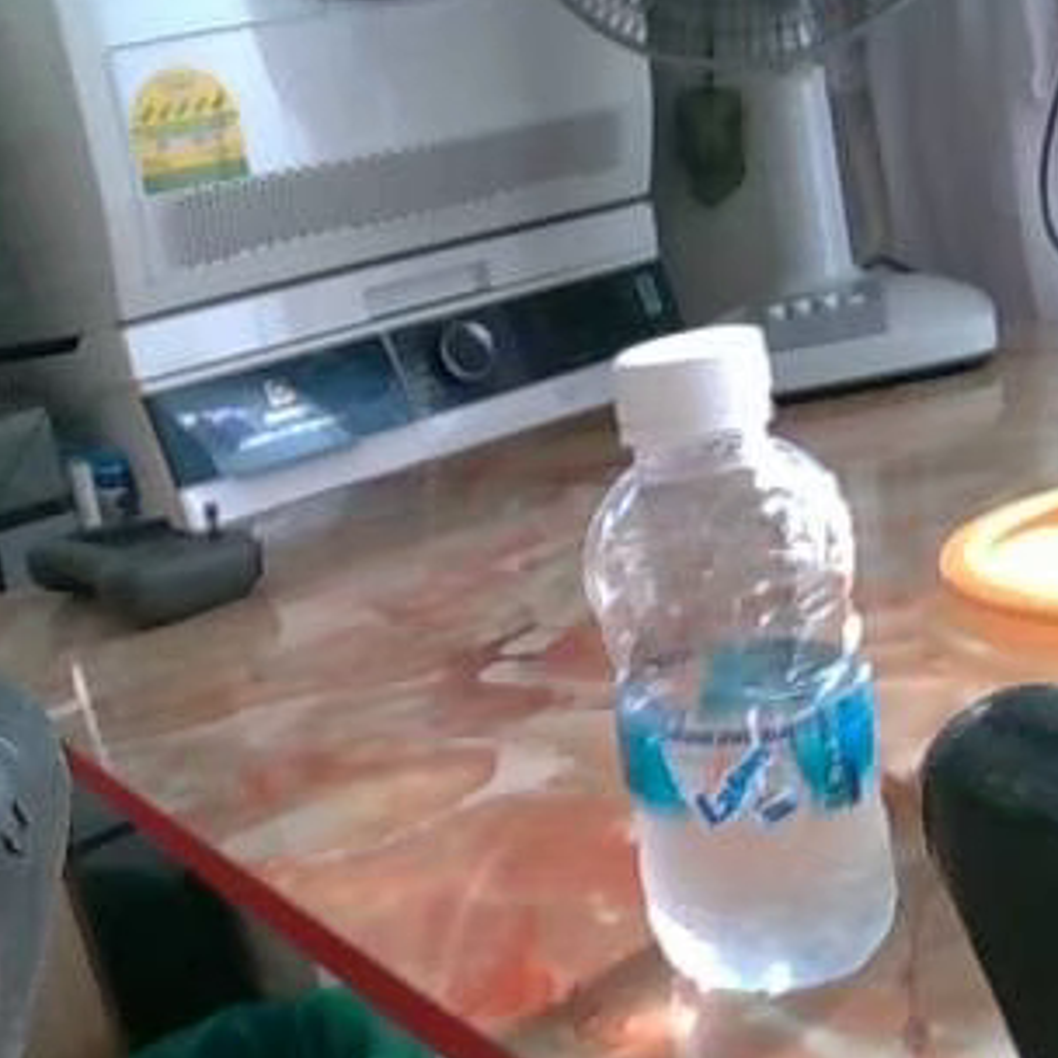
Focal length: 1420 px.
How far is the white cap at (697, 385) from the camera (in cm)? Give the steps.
Physical size ~ 3.2 cm
Endpoints: (617, 400), (771, 372)
Size in pixels = sqrt((771 - 617)**2 + (400 - 372)**2) = 157 px
Depth = focal length * physical size / size in pixels = 1420 * 3.2 / 157 = 28.9 cm
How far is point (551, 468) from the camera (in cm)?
90.6
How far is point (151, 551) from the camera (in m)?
0.78
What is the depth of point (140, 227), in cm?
105.2
